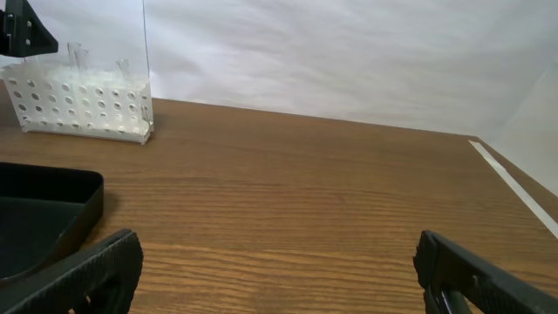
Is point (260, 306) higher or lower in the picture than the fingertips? Lower
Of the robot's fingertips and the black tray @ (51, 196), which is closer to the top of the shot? The black tray @ (51, 196)
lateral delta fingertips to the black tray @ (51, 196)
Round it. Left 26 cm
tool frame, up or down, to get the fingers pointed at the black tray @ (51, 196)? Down
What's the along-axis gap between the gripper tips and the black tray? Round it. 19 cm
